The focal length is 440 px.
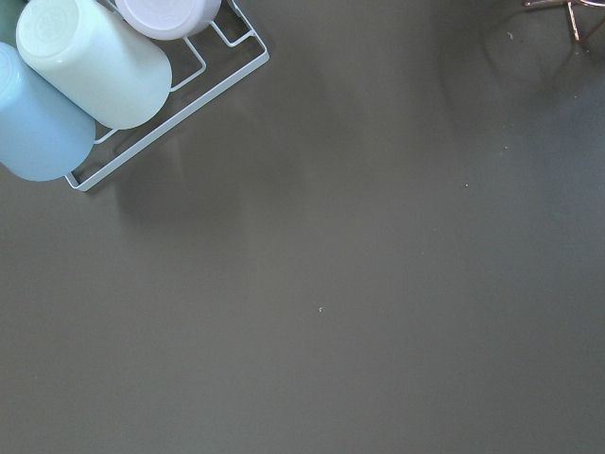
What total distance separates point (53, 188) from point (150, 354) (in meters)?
0.191

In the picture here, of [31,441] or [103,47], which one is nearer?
[103,47]

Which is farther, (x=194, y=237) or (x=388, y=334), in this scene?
(x=194, y=237)

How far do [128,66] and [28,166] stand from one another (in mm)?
106

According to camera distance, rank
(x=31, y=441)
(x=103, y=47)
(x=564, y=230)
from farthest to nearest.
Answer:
(x=31, y=441) → (x=564, y=230) → (x=103, y=47)

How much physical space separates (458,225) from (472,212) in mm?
17

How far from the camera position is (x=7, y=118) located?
282 millimetres

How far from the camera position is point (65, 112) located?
314 millimetres

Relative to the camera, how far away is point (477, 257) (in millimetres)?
388

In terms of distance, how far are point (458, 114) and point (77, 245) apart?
382 mm

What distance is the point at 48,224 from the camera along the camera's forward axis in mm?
432

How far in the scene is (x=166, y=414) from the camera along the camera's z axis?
1.315 ft

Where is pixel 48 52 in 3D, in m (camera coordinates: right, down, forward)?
(-0.157, -0.109, 0.270)

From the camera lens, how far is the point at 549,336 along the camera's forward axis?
375 millimetres

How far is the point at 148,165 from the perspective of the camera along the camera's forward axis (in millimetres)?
428

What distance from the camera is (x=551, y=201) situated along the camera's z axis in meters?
0.386

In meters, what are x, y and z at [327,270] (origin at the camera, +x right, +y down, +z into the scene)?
(0.022, 0.037, 0.400)

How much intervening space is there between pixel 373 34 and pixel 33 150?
309 mm

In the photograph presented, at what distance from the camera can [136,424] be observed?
0.403 meters

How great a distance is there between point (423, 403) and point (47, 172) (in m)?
0.357

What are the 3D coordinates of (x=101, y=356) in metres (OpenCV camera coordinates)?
(-0.189, 0.119, 0.413)

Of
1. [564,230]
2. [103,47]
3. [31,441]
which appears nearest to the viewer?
[103,47]

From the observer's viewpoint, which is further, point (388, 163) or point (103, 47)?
point (388, 163)
